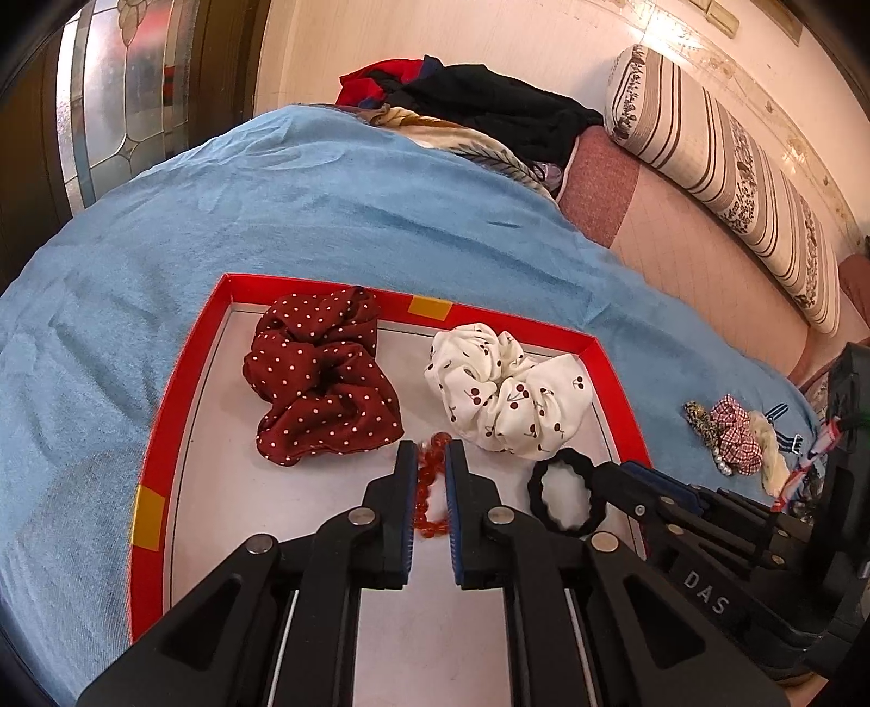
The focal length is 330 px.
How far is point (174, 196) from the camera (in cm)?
24.5
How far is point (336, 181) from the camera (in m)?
0.33
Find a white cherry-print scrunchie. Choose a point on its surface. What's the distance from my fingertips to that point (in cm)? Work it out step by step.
Where the fingertips would meet: pixel (431, 451), depth ≈ 13.1 cm
White cherry-print scrunchie: pixel (506, 386), depth ≈ 15.6 cm
Forward = object depth - fingertip depth = 15.6 - 13.1 = 2.5 cm
Right of the fingertips ≈ 3.5 cm
Down from the fingertips ≈ -2.4 cm
Total distance = √(forward² + right² + down²) = √(2.5² + 3.5² + (-2.4)²) = 4.9 cm
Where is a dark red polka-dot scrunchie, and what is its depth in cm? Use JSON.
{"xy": [321, 381], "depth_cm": 14.2}
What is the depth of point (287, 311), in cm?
15.3
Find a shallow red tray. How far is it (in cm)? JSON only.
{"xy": [169, 403], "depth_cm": 11.3}
